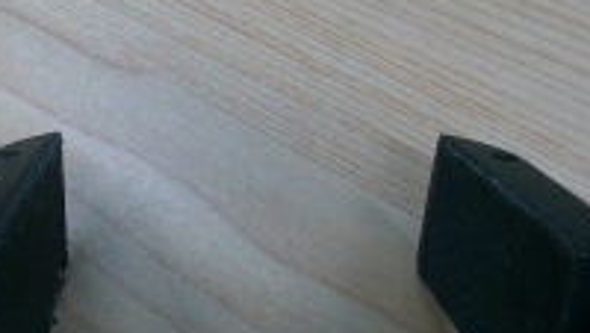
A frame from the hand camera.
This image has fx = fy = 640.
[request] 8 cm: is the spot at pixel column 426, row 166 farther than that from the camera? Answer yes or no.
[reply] yes
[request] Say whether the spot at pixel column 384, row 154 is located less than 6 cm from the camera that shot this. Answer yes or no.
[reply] no
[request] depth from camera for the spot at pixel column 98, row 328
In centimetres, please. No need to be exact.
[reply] 10 cm
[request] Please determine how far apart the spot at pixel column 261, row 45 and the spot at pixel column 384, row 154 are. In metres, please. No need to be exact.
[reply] 0.03 m
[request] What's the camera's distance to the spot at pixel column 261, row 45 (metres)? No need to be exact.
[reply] 0.13 m
